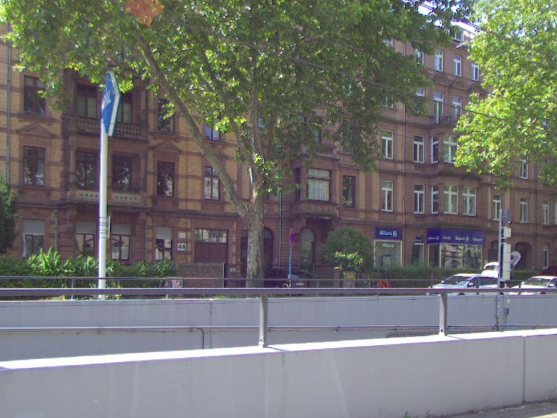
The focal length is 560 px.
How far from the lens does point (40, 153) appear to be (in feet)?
98.0

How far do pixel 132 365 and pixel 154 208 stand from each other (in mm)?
21524

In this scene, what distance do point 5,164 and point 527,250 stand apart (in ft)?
140

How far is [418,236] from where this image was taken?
43.5 metres

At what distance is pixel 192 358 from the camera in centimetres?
1220

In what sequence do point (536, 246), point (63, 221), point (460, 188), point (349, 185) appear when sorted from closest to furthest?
point (63, 221) → point (349, 185) → point (460, 188) → point (536, 246)

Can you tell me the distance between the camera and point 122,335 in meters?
11.5

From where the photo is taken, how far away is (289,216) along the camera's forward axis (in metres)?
37.1

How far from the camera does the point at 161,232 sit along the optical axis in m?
32.9

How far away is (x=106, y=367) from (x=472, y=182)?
128 ft

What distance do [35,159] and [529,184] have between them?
41102mm

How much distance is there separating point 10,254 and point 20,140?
8.17m

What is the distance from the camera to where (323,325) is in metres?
14.1

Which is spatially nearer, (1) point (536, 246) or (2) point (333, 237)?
(2) point (333, 237)

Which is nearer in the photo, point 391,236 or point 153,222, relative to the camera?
point 153,222

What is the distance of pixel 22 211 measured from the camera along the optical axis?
94.9ft

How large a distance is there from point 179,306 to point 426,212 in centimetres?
3428

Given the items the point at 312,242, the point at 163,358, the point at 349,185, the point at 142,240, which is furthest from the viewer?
the point at 349,185

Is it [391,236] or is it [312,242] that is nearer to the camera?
[312,242]

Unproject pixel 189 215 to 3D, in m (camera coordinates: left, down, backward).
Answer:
(5.32, 0.40, -33.67)

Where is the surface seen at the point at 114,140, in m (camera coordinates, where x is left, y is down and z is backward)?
(8.80, -3.51, -30.59)

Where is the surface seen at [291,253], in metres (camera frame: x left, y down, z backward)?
(-0.86, 2.88, -37.01)

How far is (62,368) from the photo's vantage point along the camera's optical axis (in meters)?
10.7
